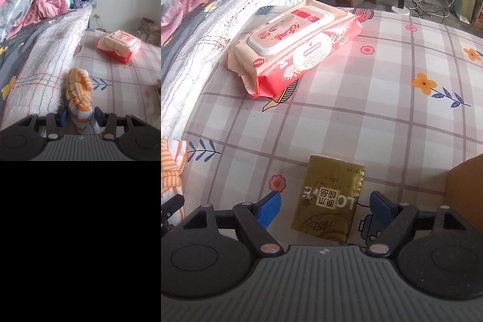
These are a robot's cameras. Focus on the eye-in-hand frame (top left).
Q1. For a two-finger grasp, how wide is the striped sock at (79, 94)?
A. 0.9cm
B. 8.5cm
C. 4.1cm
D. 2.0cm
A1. C.

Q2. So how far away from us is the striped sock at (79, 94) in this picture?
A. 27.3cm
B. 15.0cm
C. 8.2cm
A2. B.

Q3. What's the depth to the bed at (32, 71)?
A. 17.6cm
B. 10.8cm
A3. A.

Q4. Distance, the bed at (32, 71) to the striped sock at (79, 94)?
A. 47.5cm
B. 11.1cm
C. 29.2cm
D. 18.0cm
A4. B.

